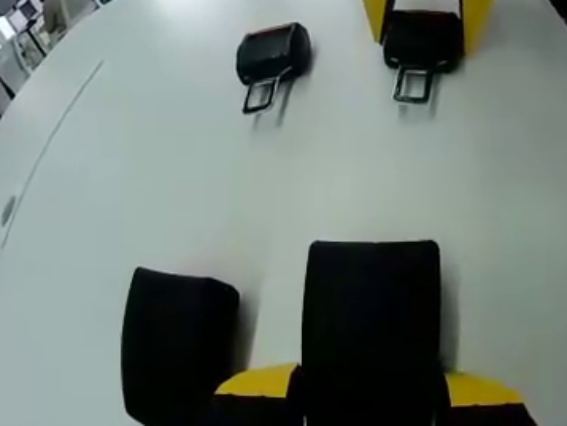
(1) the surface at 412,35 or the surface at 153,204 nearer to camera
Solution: The surface at 412,35 is nearer the lens.
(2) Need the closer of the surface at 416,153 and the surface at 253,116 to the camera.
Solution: The surface at 416,153, by the look of it.
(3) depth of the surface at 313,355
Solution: I'd say 106 mm.
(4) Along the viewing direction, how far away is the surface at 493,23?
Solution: Approximately 207 mm.
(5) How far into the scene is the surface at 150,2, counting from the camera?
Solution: About 503 mm.
